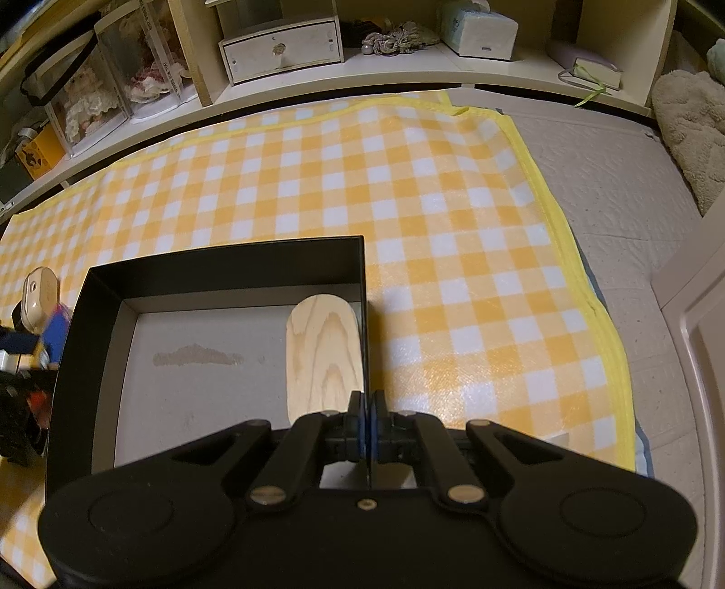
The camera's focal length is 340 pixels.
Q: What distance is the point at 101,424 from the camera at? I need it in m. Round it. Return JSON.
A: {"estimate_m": 0.18}
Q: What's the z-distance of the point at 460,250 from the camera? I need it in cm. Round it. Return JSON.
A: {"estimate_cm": 24}
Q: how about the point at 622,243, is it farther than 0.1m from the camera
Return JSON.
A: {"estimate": true}
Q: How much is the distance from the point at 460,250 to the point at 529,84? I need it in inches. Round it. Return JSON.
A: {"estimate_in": 14}
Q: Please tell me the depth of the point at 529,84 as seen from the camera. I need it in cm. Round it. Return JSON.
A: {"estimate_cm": 36}
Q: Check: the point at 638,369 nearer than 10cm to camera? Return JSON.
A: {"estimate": false}
